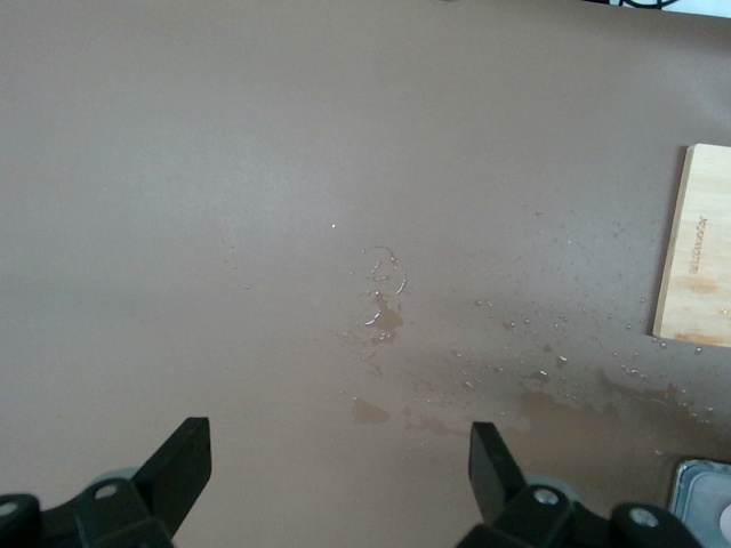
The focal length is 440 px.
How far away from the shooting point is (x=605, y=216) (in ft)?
1.815

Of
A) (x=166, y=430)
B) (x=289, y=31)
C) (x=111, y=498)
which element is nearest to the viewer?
(x=111, y=498)

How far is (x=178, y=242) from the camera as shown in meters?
0.574

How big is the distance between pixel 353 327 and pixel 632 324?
14.03 inches

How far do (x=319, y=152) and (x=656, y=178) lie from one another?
423 millimetres

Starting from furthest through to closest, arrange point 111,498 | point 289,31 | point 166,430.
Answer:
1. point 166,430
2. point 289,31
3. point 111,498

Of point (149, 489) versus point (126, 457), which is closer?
point (149, 489)

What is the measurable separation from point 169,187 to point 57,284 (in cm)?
20.1

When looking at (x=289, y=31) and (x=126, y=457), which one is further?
(x=126, y=457)

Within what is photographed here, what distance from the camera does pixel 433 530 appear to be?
0.589 m

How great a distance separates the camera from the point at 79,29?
1.833ft

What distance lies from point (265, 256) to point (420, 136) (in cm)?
24.9

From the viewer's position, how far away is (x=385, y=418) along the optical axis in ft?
1.906

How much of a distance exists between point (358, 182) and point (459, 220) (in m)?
0.138

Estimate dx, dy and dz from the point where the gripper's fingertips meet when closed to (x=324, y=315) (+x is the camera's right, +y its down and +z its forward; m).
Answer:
(-0.047, -0.015, 0.410)

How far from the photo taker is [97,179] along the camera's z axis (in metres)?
0.571

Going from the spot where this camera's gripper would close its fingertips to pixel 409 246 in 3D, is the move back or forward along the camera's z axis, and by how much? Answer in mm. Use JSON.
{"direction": "forward", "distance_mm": 400}

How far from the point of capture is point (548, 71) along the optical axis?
544 mm

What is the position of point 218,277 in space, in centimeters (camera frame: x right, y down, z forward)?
(-19.6, -0.1, 57.5)

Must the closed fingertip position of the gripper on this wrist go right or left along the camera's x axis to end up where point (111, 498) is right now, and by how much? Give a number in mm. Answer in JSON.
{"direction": "left", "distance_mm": 50}

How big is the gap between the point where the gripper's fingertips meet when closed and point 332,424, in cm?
44.1

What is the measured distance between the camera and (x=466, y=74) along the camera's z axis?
54.7cm

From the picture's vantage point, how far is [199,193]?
568 mm

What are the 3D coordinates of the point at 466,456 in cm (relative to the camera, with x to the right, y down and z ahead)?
(12.8, 23.3, 58.1)

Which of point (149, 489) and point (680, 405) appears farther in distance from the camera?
point (680, 405)

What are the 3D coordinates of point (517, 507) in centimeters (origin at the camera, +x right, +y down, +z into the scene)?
(3.4, 5.3, 10.1)

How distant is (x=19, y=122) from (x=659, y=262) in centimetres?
83.9
